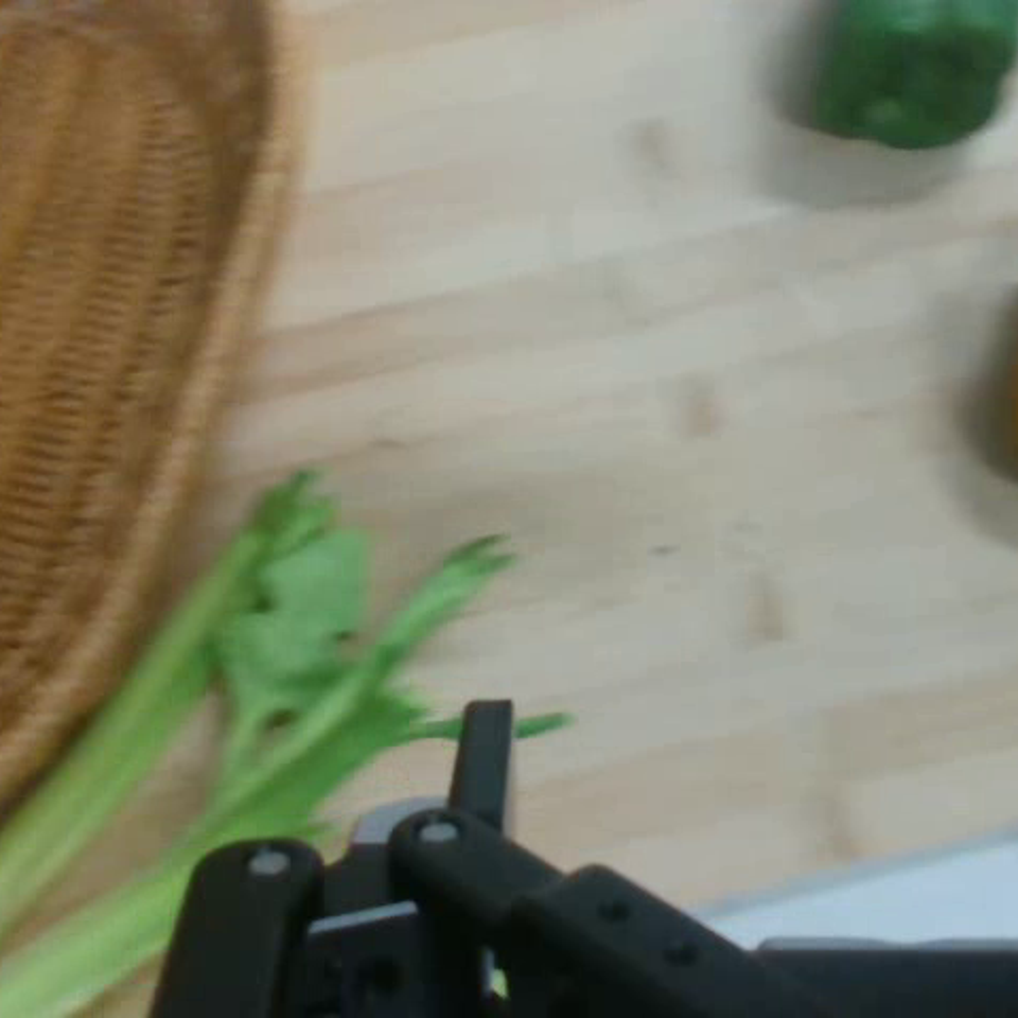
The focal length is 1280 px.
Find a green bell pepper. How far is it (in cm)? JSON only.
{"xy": [919, 64], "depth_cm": 40.5}
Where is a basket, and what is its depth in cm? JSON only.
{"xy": [71, 423], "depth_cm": 41.9}
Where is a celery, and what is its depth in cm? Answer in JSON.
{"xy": [283, 679], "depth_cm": 39.2}
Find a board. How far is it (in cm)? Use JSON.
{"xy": [749, 423], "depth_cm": 42.5}
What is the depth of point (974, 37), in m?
0.395
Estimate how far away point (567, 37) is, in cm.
46.5
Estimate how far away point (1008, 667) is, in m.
0.403
